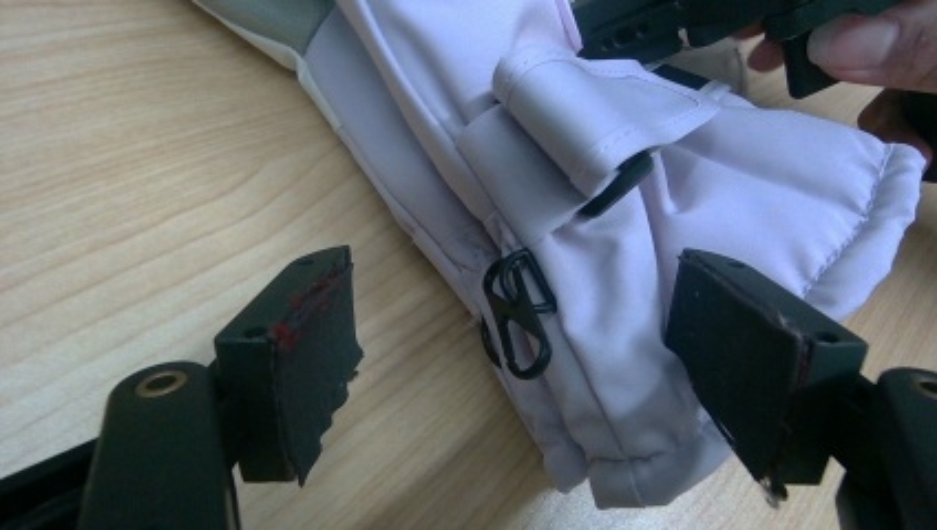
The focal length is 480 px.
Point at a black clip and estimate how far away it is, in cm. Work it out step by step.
Position in the image: (516, 310)
Edge pixels: (508, 256), (543, 370)
Apparent span = sqrt((543 - 508)^2 + (370 - 256)^2) = 119 px
True span: about 2.2 cm
Distance = focal length * true span / apparent span = 480 * 2.2 / 119 = 8.9 cm
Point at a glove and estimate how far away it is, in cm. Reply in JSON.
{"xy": [558, 168], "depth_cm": 8.9}
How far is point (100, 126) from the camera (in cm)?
13.5
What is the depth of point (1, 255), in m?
0.112
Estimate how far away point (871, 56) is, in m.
0.157
